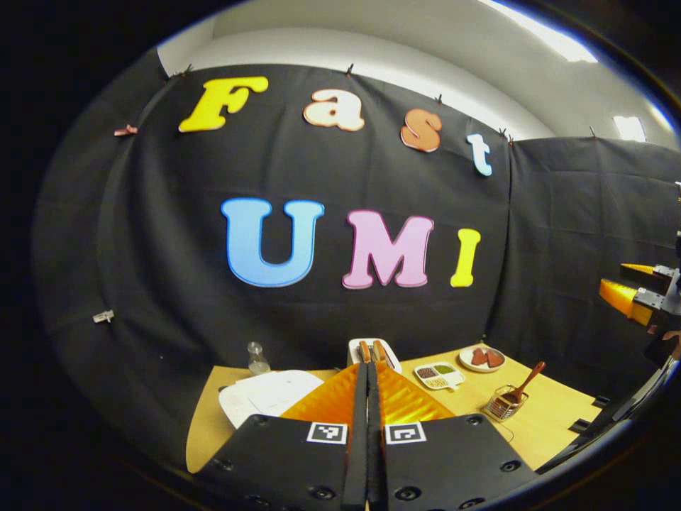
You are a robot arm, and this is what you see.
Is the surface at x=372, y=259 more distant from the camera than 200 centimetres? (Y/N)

N.

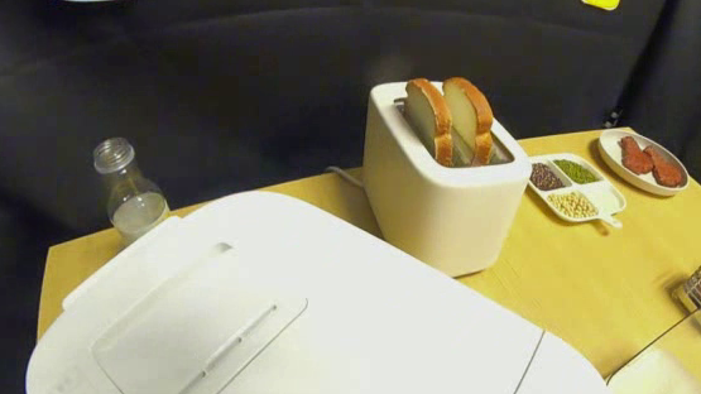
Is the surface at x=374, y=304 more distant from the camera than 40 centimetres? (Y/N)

N.

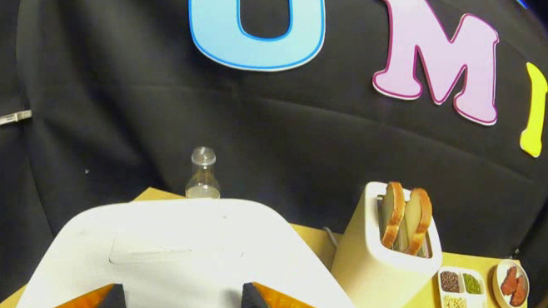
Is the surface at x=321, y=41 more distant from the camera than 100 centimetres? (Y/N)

N.

